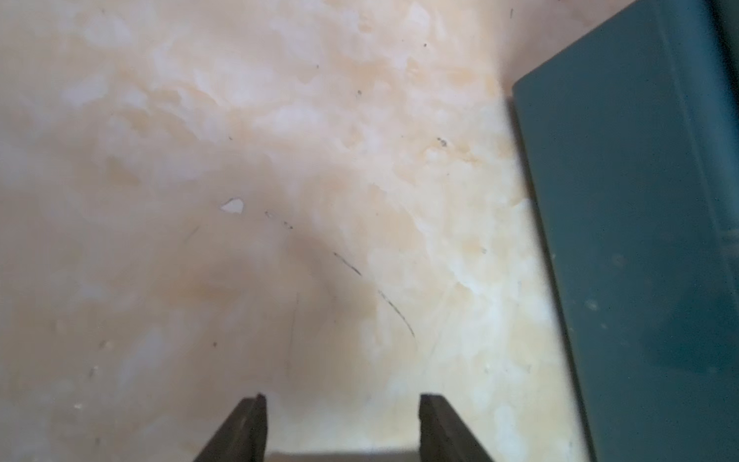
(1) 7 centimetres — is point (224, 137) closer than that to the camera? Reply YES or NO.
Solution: NO.
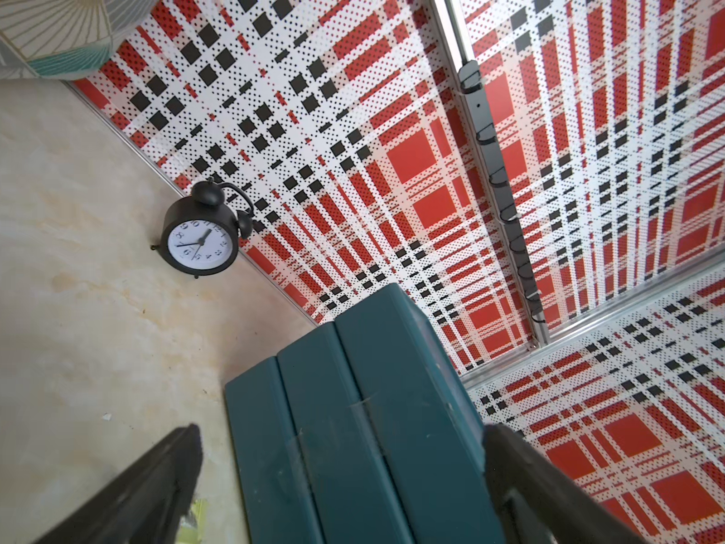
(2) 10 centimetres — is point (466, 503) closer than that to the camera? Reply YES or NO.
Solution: NO.
